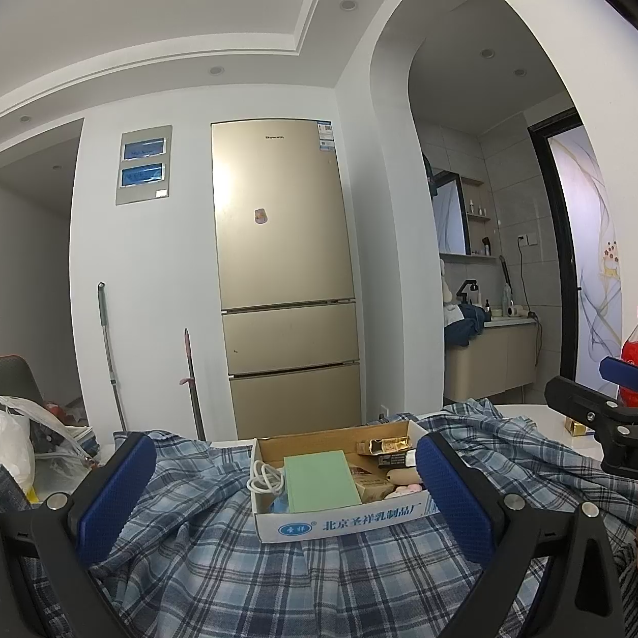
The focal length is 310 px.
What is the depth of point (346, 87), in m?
1.42
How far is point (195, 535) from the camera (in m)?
0.27
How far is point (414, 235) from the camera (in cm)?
131.1
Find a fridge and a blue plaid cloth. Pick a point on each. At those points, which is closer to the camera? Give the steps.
Fridge: pixel (282, 239), depth: about 114.8 cm
Blue plaid cloth: pixel (189, 575), depth: about 21.2 cm
Depths: 21.2 < 114.8
Answer: blue plaid cloth
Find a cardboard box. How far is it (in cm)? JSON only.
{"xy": [274, 526], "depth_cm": 25.6}
